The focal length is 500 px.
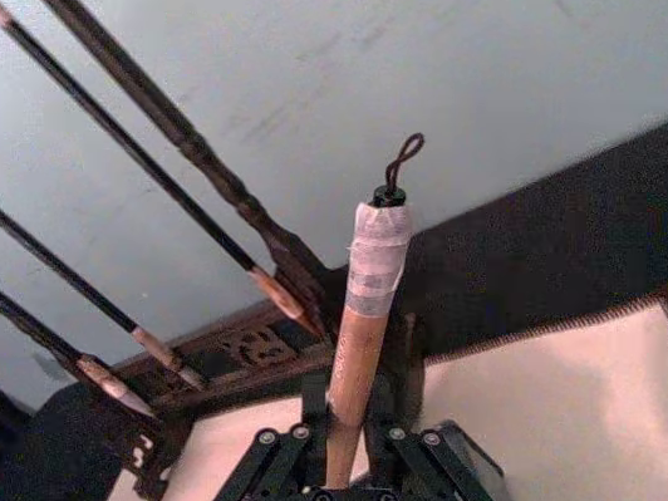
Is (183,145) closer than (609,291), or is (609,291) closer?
(183,145)

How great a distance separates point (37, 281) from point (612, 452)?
692 mm

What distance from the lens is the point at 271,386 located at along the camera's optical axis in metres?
0.425

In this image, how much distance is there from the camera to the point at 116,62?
0.690 ft

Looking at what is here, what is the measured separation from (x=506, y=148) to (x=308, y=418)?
30.7 centimetres

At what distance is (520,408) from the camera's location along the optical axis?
0.265 m

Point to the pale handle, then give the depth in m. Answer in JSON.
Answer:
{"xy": [363, 309], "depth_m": 0.129}

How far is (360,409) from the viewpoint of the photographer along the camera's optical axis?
0.487 ft

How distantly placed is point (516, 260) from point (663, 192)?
0.313 ft

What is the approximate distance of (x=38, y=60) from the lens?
0.678 feet

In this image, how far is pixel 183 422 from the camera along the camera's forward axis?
460 millimetres

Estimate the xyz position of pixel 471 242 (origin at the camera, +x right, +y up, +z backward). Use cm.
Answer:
(10.8, 0.6, -39.1)

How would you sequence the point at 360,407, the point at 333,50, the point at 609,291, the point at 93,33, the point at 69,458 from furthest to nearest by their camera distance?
the point at 69,458
the point at 333,50
the point at 609,291
the point at 93,33
the point at 360,407

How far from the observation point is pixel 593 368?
0.832ft

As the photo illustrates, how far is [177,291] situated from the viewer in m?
0.604

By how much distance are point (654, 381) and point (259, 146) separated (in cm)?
33.3

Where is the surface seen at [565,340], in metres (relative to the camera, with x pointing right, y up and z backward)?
(0.126, -0.049, -0.274)

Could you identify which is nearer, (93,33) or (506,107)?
(93,33)
